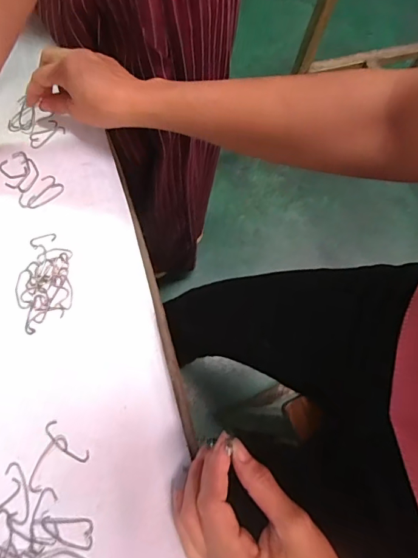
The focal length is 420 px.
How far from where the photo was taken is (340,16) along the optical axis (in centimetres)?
155.0

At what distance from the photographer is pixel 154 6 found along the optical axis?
358 mm

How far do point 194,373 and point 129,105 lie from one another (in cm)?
86.5

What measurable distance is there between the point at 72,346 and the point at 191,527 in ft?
0.51

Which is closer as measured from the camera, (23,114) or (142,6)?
(142,6)

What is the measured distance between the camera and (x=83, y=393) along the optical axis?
337mm

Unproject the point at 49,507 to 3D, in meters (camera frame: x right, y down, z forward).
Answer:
(-0.120, 0.164, 0.317)

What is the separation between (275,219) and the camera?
4.016 ft

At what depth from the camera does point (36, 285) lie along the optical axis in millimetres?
359

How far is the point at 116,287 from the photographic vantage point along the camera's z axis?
1.205 ft

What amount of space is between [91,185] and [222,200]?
81.7 cm

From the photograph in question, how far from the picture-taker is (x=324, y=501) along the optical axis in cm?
47.6

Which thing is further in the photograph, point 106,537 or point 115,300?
point 115,300

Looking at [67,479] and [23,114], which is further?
[23,114]

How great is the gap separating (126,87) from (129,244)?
140mm

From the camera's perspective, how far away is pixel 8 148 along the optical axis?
0.39 metres

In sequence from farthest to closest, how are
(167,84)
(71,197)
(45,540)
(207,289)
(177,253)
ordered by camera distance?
(177,253), (207,289), (71,197), (167,84), (45,540)

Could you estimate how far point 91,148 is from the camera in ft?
1.31

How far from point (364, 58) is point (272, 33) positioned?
15.89 inches

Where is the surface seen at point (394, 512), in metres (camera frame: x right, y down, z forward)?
(0.174, 0.220, 0.465)

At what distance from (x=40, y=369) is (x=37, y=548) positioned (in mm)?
120

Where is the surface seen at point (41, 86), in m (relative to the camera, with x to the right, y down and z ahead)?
(-0.163, -0.188, 0.365)

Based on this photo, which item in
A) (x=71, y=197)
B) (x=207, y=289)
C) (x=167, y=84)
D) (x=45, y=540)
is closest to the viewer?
(x=45, y=540)
